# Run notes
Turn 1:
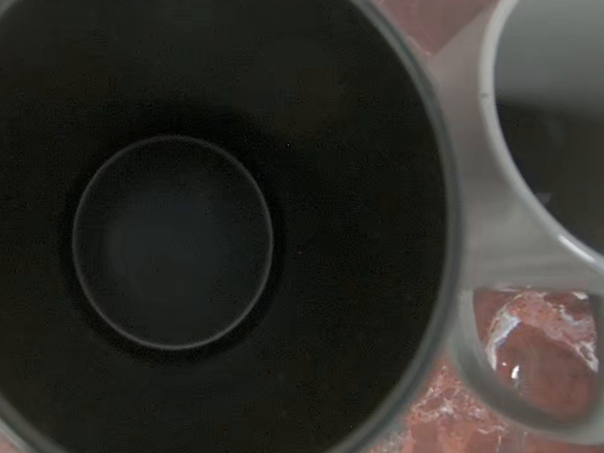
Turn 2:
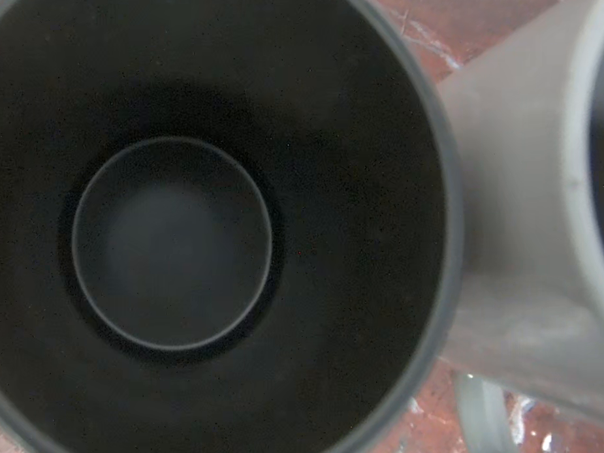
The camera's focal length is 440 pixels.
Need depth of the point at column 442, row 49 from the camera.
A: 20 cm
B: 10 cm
A
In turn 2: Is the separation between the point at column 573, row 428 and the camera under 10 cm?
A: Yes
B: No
B
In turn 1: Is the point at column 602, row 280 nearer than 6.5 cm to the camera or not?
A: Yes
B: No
B
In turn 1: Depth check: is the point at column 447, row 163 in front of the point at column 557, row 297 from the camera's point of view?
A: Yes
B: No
A
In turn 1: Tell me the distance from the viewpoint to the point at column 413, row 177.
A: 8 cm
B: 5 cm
A
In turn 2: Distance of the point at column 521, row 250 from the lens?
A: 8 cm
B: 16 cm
A
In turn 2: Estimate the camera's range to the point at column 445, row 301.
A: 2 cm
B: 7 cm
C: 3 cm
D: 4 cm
B
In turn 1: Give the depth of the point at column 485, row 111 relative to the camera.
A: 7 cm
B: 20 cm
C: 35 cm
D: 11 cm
D
